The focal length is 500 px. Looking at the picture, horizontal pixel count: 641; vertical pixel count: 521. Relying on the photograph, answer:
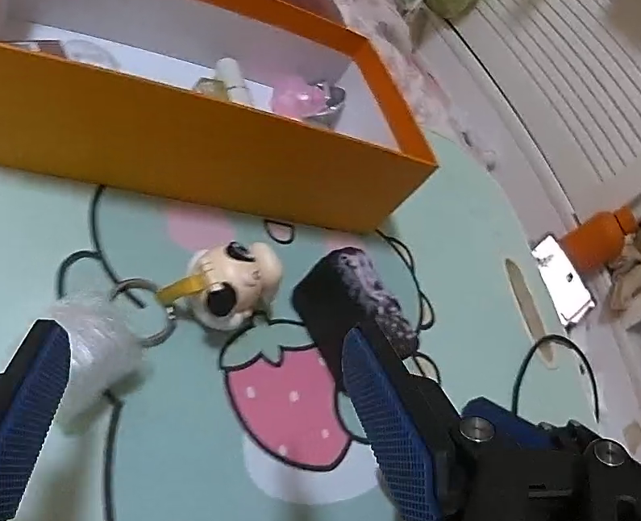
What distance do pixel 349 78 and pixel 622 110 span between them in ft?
2.06

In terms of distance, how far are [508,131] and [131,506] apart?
905mm

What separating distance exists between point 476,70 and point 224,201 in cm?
85.7

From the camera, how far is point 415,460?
0.08 metres

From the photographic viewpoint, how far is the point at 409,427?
86mm

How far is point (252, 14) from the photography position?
0.933 feet

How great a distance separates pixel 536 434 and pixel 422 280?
0.409ft

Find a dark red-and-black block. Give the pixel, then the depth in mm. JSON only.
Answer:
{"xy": [356, 300], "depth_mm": 215}

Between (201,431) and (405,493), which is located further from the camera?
(201,431)

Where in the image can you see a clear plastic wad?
(98, 356)

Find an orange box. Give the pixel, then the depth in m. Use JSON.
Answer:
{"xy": [175, 139], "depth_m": 0.199}

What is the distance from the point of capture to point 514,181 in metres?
0.87

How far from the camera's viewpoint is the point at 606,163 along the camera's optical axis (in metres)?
0.73

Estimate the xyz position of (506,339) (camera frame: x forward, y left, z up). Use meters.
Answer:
(0.338, -0.136, -0.058)

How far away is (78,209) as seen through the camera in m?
0.20

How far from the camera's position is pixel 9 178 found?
7.25 inches

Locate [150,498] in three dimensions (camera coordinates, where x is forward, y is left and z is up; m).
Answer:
(0.154, 0.055, -0.086)

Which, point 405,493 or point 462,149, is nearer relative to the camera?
point 405,493

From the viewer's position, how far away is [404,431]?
0.287 ft

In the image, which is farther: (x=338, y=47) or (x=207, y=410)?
(x=338, y=47)
